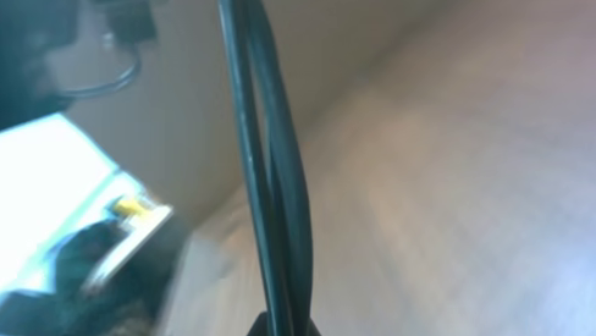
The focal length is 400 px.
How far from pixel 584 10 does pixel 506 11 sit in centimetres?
14.0

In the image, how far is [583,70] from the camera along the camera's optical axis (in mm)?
351

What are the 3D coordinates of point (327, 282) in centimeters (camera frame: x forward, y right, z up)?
(39.3, 3.0, -11.5)

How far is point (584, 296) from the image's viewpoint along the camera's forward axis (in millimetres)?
216

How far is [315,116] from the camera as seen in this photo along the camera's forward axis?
84.1cm

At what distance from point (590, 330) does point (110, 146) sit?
33.54 inches

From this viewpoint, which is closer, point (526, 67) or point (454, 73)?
point (526, 67)

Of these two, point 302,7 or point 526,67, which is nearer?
point 526,67

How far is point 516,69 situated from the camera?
1.409 ft

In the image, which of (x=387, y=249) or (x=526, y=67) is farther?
(x=526, y=67)

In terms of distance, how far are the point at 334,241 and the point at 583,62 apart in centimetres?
28.6

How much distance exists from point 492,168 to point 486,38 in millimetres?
265

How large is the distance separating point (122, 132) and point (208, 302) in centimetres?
44.8

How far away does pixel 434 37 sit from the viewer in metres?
0.674

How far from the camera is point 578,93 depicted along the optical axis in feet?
1.097

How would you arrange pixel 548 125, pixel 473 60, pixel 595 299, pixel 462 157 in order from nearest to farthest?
1. pixel 595 299
2. pixel 548 125
3. pixel 462 157
4. pixel 473 60

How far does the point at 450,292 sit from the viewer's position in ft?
0.922

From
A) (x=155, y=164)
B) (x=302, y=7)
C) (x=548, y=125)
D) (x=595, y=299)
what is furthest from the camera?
(x=155, y=164)

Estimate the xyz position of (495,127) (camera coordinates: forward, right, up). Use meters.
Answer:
(0.382, 0.187, 0.038)

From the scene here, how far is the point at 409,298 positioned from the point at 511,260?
0.079 meters

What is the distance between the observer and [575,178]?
0.904 ft

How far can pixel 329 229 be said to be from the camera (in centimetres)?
46.8

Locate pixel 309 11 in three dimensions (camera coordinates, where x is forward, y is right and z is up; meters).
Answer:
(0.787, 0.022, 0.305)
